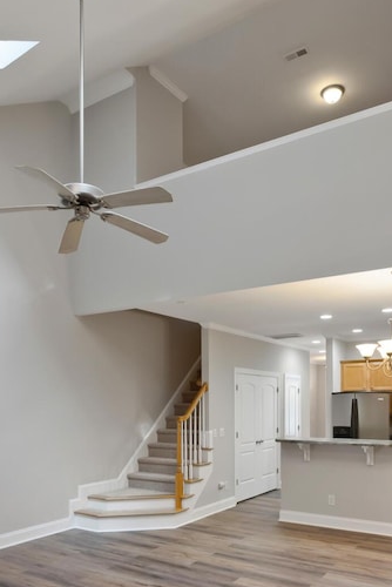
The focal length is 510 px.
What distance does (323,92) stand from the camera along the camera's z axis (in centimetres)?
668

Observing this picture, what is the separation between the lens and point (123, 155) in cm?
595

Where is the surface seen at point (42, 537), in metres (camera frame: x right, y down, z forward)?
(-1.76, 2.79, 5.46)

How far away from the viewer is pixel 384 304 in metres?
5.71

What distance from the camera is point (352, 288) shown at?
16.1 feet

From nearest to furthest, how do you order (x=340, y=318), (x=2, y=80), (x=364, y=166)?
(x=364, y=166) < (x=2, y=80) < (x=340, y=318)

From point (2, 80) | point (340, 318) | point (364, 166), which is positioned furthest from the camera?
point (340, 318)

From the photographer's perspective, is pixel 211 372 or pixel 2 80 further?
pixel 211 372

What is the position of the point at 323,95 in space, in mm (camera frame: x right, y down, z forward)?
(1516, -2259, 6723)

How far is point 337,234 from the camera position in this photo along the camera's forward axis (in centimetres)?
435

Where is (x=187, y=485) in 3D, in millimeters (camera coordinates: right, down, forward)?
(-114, 2495, 6324)

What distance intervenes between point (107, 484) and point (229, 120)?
16.4 feet

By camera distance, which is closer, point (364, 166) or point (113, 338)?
point (364, 166)

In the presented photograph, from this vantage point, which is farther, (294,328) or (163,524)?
(294,328)

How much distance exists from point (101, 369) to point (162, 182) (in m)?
2.65

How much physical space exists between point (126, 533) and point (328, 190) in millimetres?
4230

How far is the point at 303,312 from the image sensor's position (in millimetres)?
6177

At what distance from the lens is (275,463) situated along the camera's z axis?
28.1 feet

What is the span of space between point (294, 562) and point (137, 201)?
360cm

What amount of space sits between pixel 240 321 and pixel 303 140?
284 cm

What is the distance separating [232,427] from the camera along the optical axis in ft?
24.1

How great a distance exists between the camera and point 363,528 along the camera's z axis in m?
5.67

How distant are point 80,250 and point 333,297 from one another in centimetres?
298
